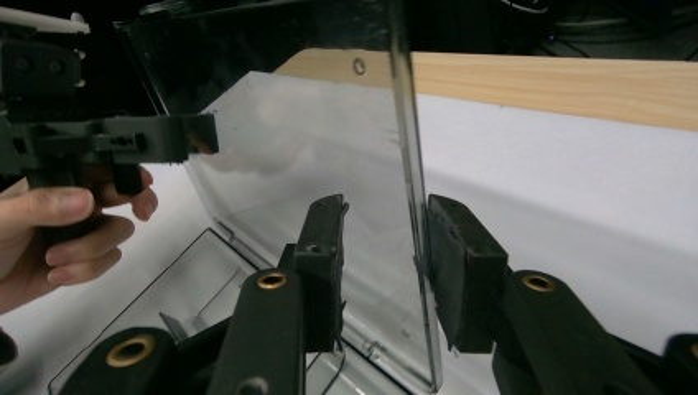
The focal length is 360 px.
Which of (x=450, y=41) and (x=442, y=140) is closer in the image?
(x=442, y=140)

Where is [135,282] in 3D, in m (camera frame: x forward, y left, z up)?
(0.311, 0.186, -0.074)

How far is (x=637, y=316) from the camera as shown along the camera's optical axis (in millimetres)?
152

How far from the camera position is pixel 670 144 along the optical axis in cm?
19.8

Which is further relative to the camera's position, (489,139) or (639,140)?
(489,139)

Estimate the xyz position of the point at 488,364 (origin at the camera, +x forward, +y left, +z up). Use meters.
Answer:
(0.162, -0.064, -0.076)

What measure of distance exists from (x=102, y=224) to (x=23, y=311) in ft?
0.74

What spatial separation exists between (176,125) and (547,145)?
0.729 ft

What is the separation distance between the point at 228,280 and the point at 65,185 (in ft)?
0.39

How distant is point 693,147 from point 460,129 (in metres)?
0.13

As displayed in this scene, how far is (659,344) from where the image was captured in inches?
5.63

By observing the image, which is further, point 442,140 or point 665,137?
point 442,140

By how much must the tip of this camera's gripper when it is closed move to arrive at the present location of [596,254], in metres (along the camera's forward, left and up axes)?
(0.063, -0.114, -0.022)

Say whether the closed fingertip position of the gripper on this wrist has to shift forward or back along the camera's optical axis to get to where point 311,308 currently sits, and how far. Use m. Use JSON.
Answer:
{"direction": "back", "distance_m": 0.047}

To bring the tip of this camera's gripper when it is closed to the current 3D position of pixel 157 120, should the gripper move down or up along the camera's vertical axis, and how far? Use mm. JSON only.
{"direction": "up", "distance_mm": 44}

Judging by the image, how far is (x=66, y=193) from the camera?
7.39 inches

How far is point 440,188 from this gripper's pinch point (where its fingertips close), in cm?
14.3

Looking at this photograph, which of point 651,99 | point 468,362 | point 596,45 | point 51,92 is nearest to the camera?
point 468,362

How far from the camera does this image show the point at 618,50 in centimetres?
129.2

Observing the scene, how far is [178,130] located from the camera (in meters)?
0.18

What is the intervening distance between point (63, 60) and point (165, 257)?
16.9 centimetres

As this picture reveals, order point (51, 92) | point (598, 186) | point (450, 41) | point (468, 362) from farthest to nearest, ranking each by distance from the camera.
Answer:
point (450, 41)
point (51, 92)
point (598, 186)
point (468, 362)

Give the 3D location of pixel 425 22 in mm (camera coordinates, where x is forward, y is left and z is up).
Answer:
(1271, -275, 625)

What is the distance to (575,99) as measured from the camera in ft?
0.92

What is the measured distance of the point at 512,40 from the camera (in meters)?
1.37

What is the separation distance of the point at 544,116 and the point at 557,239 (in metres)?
0.10

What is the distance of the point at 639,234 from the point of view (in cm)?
17.3
